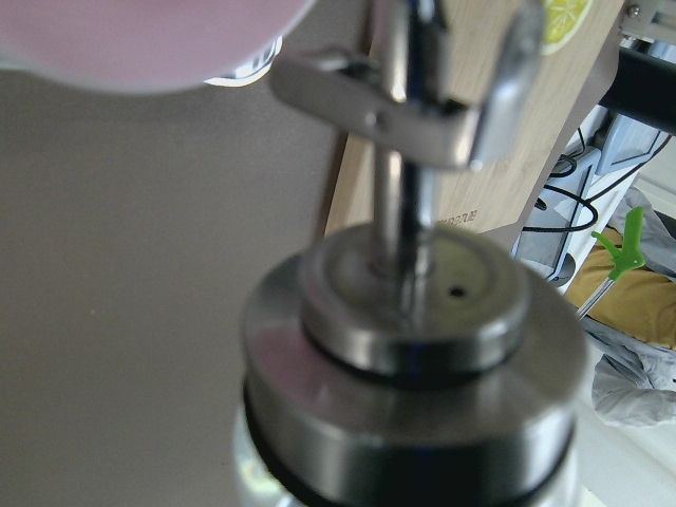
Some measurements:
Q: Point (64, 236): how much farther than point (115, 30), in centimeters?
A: 12.9 cm.
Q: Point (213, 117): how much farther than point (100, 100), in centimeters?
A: 3.5 cm.
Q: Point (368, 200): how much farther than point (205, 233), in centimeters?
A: 4.6 cm.
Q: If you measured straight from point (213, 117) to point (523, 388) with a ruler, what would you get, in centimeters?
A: 18.3 cm.
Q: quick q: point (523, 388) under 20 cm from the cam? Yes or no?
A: Yes.
